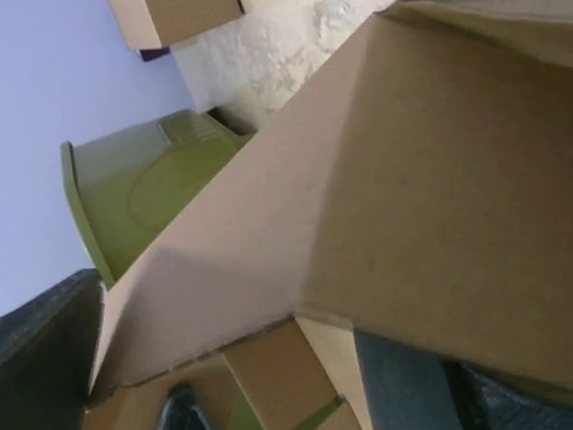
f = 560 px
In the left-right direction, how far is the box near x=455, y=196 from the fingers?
41mm right, roughly.
